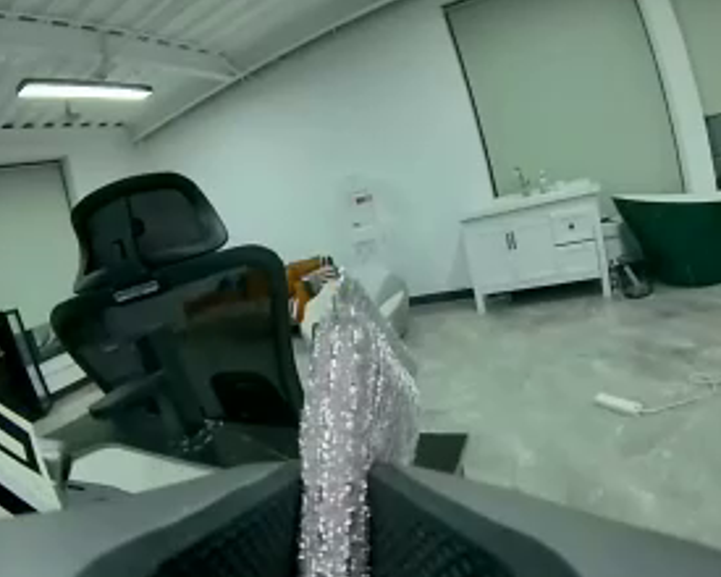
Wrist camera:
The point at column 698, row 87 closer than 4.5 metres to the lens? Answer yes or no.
Yes.
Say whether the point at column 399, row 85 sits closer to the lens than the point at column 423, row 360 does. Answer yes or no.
No.
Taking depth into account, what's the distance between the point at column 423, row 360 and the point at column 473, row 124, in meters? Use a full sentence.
Between the point at column 423, row 360 and the point at column 473, row 124, the distance is 1.93 metres.
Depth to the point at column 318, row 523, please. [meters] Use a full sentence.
The point at column 318, row 523 lies at roughly 0.10 metres from the camera.
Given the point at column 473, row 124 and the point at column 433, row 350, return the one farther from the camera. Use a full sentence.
Comparing the point at column 473, row 124 with the point at column 433, row 350, the object at greater depth is the point at column 473, row 124.
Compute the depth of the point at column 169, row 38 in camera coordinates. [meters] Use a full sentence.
From the viewpoint of this photo, the point at column 169, row 38 is 2.75 metres away.
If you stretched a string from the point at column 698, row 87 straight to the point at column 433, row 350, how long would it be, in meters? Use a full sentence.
A straight line from the point at column 698, row 87 to the point at column 433, row 350 would be 2.89 metres long.
